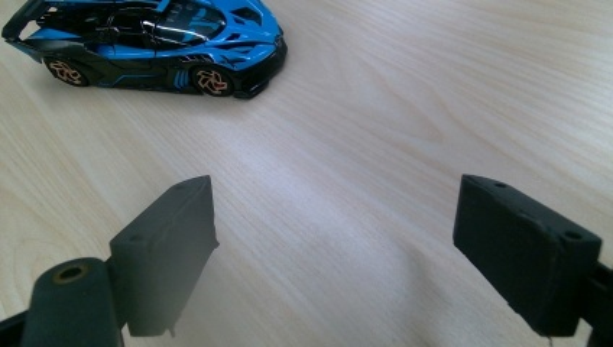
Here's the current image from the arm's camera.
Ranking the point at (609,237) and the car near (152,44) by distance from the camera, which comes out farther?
That's the car near (152,44).
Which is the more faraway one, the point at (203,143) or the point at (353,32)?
The point at (353,32) is more distant.
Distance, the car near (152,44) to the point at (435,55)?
Close to 15.8 centimeters.
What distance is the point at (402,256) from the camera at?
I'd estimate 12.6 centimeters.
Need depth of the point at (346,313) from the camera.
Close to 11.7 centimeters.
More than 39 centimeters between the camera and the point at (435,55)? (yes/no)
no
